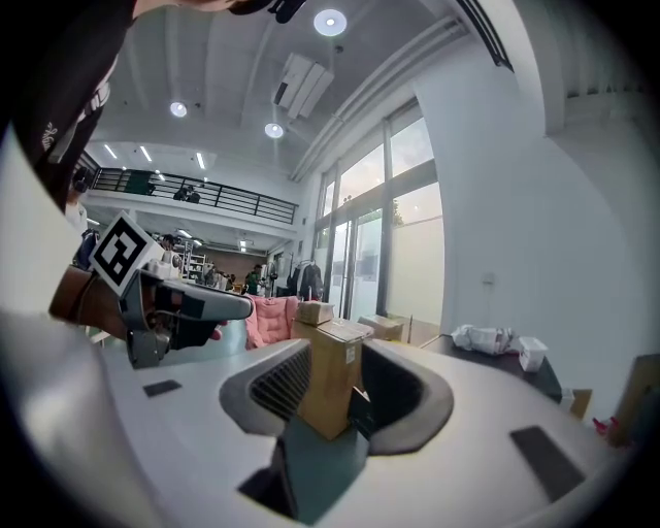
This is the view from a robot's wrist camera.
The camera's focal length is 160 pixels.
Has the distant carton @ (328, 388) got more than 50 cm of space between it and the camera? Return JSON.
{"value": true}
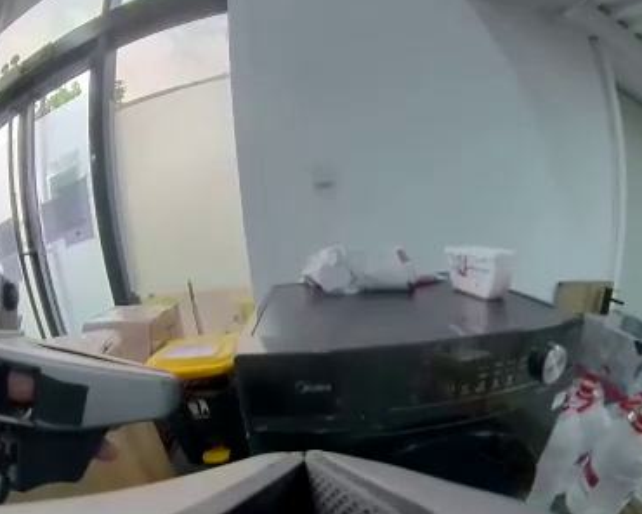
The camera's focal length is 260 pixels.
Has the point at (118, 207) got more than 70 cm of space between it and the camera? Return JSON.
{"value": true}
